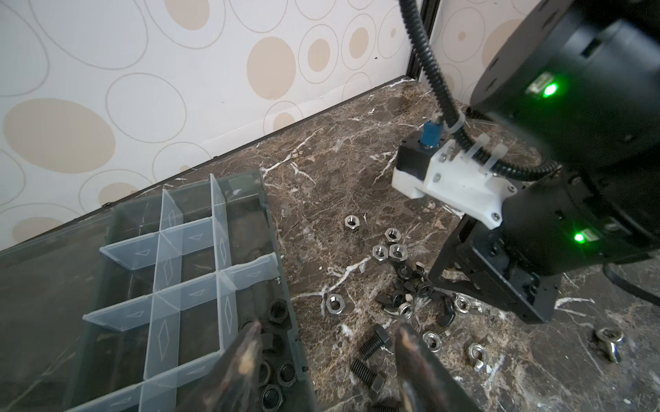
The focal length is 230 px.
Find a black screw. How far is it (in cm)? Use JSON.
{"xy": [379, 339], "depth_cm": 24.1}
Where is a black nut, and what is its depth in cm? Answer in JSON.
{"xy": [278, 309], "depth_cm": 26.5}
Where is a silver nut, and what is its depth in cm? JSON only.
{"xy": [397, 249], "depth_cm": 31.8}
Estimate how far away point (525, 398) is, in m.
0.225
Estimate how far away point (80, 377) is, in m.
0.204
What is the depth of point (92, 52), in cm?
30.2
